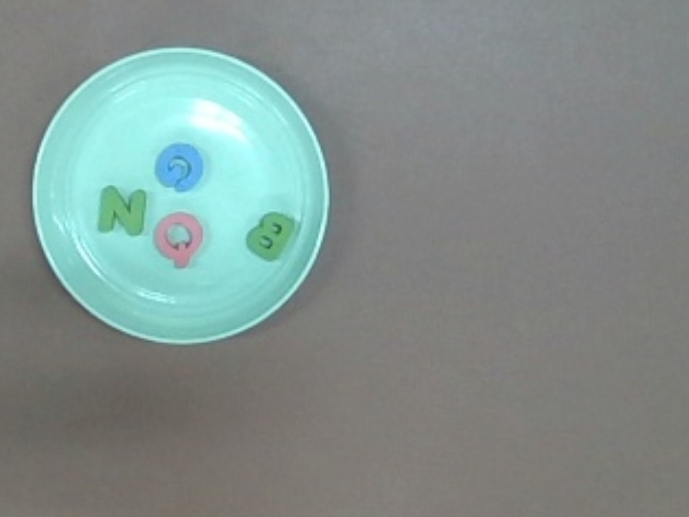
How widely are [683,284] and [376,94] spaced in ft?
0.85

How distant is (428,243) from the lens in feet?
1.99

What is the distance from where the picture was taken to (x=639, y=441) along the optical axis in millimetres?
646

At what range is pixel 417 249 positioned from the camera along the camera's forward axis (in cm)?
60.6

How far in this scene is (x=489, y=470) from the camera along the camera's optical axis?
0.64 meters

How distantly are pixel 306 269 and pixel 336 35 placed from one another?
15.9 cm

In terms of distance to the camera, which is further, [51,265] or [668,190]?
[668,190]

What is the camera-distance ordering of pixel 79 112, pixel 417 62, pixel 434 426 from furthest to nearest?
pixel 434 426 → pixel 417 62 → pixel 79 112

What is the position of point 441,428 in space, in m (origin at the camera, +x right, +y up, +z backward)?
(0.069, -0.125, -0.627)

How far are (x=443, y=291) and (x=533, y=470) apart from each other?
6.00 inches

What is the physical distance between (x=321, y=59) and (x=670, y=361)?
0.33m

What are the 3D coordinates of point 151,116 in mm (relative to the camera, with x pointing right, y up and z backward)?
(-132, 97, -568)

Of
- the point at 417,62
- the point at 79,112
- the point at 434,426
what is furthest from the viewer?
the point at 434,426

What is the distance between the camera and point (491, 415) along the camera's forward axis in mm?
630

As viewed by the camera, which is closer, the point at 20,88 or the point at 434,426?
the point at 20,88

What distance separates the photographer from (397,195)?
1.965ft

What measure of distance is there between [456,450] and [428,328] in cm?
9.5

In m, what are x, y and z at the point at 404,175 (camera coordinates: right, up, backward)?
(0.040, 0.057, -0.597)

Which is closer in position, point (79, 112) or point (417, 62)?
point (79, 112)

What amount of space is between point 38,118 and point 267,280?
7.61 inches

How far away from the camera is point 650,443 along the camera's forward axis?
64.7 centimetres

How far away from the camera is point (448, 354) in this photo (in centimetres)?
62.0

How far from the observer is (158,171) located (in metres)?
0.57
